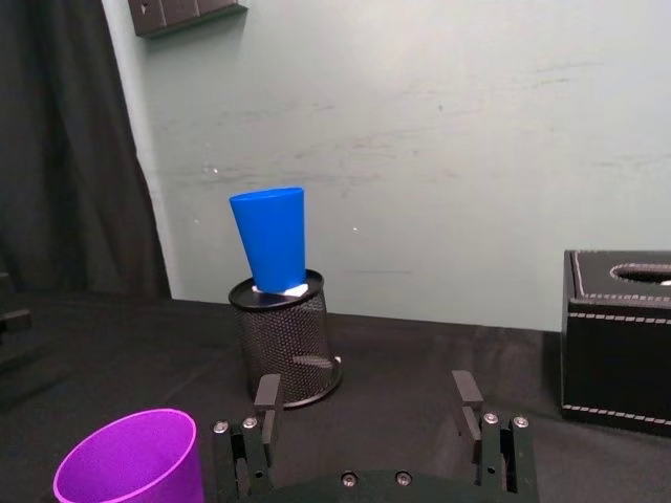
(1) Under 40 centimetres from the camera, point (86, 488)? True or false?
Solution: true
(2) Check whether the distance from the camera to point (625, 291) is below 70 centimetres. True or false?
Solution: true
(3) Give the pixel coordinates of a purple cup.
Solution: (131, 457)
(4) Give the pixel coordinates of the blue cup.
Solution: (271, 238)
